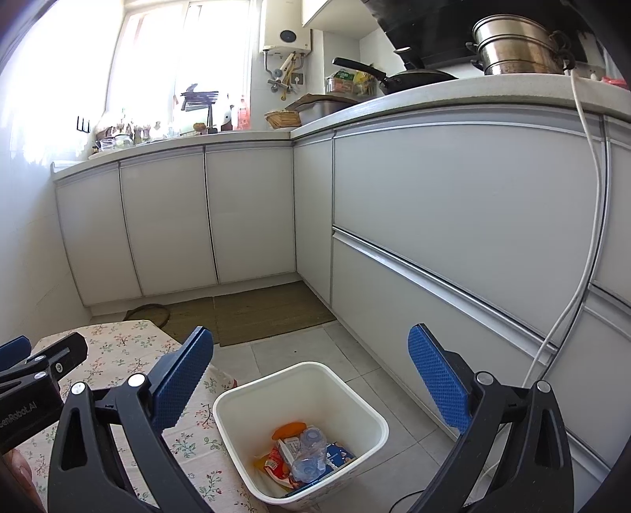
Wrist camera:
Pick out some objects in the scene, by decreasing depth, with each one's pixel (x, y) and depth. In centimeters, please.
- pink plastic bottle: [243, 121]; 137.6 cm
- brown floor mat: [247, 316]; 102.0 cm
- wicker basket: [279, 119]; 101.6 cm
- black frying pan: [408, 79]; 54.2 cm
- orange object: [292, 429]; 44.2 cm
- white trash bin: [246, 417]; 38.3 cm
- red plastic wrapper: [275, 463]; 38.3 cm
- blue snack package: [338, 456]; 36.4 cm
- clear plastic bottle: [309, 464]; 34.3 cm

